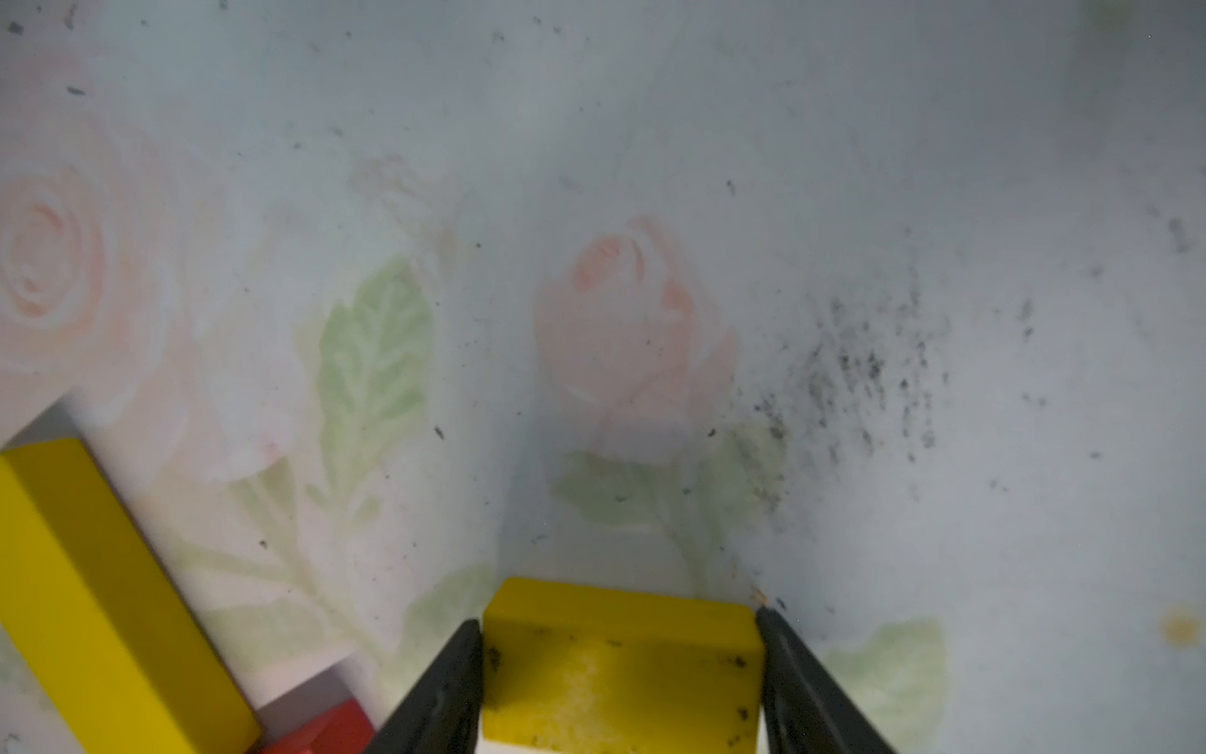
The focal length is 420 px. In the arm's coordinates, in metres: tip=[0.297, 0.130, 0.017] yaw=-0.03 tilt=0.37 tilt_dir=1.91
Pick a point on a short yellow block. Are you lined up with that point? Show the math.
Short yellow block: pixel (620, 653)
Going straight down, the gripper lands at: (607, 628)
Gap right in the image ≈ 0.004 m
Gap up in the image ≈ 0.003 m
Image right, in the arm's axes = (cos(yaw), sin(yaw)) = (cos(-0.03), sin(-0.03)) = (1.000, -0.030)
Image up, in the arm's axes = (-sin(yaw), cos(yaw)) = (0.030, 1.000)
Move = gap right * image right + gap up * image up = 0.004 * (1.000, -0.030) + 0.003 * (0.030, 1.000) = (0.004, 0.003) m
New position = tip + move = (0.297, 0.130) + (0.004, 0.003) = (0.301, 0.133) m
Distance to move = sqrt(0.004^2 + 0.003^2) = 0.005 m
Lined up (within 0.02 m)? 0.005 < 0.02, so yes
